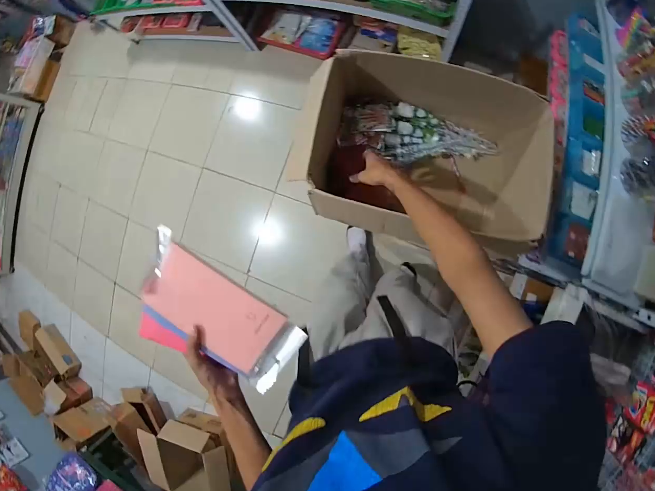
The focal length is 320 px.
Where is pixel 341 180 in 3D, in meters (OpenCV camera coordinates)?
(0.037, -0.169, 0.831)

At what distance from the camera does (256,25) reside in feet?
4.083

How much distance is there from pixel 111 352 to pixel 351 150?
5.753ft

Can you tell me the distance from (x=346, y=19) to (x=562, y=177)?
1067 mm

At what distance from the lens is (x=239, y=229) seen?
147.0cm

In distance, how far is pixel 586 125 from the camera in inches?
24.62

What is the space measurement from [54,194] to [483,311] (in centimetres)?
247.3

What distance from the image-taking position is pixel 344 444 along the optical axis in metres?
0.291

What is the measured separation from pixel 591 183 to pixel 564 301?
338 mm

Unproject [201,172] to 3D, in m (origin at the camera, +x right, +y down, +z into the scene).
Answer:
(-0.619, -0.363, 1.487)

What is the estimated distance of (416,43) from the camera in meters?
1.065

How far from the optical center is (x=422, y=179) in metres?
0.891

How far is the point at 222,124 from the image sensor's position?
1474mm

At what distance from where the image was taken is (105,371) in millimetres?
1562

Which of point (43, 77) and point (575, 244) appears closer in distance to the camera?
point (575, 244)

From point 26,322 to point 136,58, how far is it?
2080mm

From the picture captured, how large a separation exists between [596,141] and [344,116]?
0.754m

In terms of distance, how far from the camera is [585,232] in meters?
0.662

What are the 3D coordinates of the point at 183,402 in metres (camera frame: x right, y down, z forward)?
(-0.790, 0.888, 1.519)
